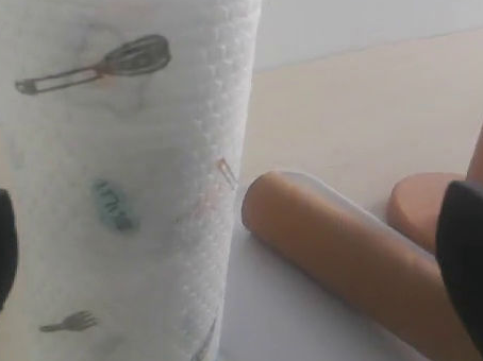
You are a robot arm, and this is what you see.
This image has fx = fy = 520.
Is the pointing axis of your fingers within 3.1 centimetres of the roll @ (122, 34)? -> no
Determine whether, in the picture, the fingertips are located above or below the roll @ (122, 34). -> below
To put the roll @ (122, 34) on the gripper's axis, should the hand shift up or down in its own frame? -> up
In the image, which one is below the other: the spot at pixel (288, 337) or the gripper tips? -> the spot at pixel (288, 337)
